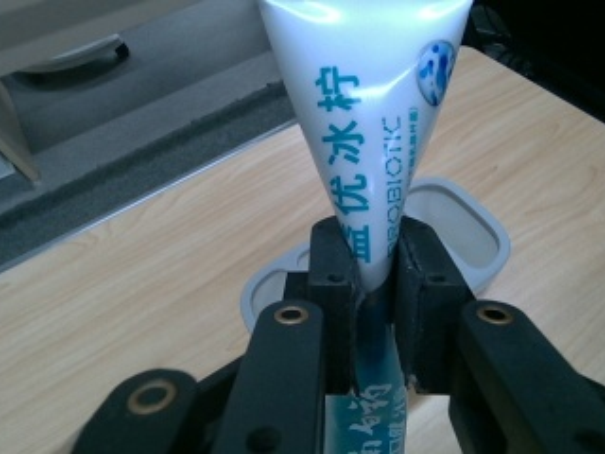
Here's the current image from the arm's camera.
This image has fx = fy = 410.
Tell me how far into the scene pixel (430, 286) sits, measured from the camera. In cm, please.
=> Its depth is about 7.4 centimetres.
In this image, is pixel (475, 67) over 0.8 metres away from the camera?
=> no
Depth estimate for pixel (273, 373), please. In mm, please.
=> The camera is 58 millimetres from pixel (273, 373).
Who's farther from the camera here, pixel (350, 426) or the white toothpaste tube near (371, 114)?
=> Pixel (350, 426) is further away.
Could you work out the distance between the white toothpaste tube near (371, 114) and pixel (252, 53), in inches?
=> I get 65.6 inches.
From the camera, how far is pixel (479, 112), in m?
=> Depth: 0.451 metres.
